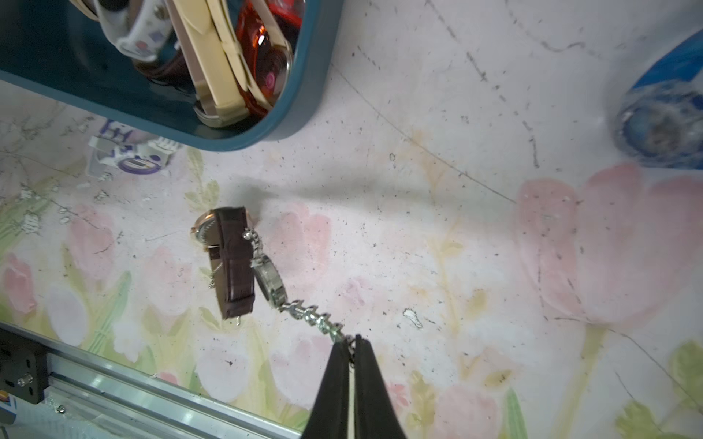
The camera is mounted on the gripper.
[INFO] the spot at pixel (x=91, y=127) depth value: 22.3 centimeters
[INFO] distance from camera to the spot at pixel (x=137, y=393): 26.6 centimeters
[INFO] the spot at pixel (x=202, y=304) camera range: 23.0 centimeters
